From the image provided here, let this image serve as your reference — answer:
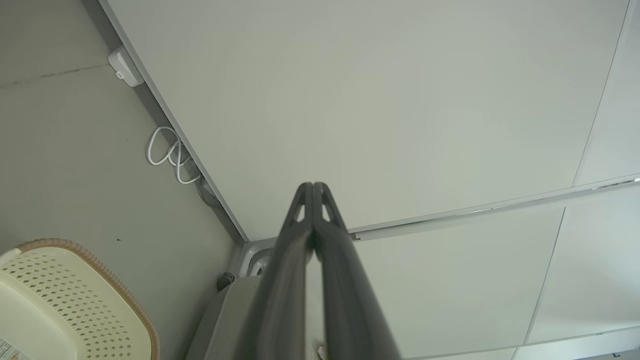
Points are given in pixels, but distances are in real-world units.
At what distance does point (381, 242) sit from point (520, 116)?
616 millimetres

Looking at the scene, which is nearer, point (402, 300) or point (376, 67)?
point (376, 67)

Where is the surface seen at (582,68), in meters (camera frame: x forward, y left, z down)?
(0.599, -0.681, -0.270)

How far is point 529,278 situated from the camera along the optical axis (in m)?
1.05

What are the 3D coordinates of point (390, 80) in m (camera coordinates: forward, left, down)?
(0.641, -0.183, -0.241)

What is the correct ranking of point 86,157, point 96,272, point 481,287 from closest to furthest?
point 96,272
point 86,157
point 481,287

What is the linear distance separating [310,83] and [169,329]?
74.1 centimetres

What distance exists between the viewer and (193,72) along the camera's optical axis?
63.7 centimetres

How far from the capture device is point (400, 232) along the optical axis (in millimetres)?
934

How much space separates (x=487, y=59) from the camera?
604 millimetres

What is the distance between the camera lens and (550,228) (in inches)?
35.17

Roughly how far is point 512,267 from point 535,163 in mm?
527

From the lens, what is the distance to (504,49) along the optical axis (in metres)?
0.59

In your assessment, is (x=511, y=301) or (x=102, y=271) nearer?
(x=102, y=271)

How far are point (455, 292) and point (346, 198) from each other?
0.76 m

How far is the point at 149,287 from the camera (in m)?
0.59

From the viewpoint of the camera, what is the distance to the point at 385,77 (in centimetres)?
63.7

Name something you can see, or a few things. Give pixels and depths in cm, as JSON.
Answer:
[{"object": "basket", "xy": [60, 295], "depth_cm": 36.9}]
